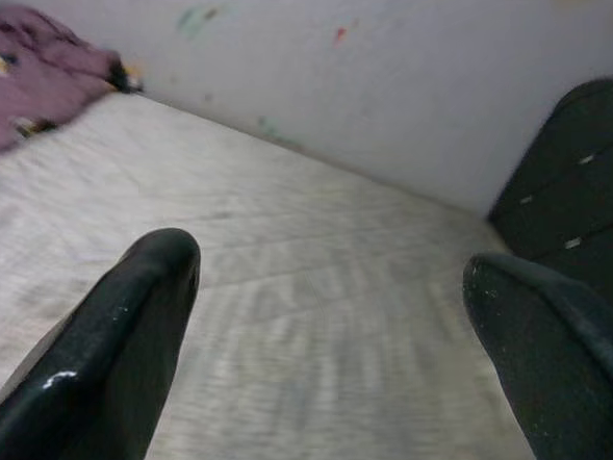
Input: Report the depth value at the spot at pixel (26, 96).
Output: 0.982 m
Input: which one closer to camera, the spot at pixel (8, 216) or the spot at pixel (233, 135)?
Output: The spot at pixel (8, 216)
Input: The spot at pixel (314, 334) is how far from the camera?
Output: 0.689 m
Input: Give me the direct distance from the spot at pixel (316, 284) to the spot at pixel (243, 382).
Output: 0.286 m
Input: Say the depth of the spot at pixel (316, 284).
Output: 0.808 m
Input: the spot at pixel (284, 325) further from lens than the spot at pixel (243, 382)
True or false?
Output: True
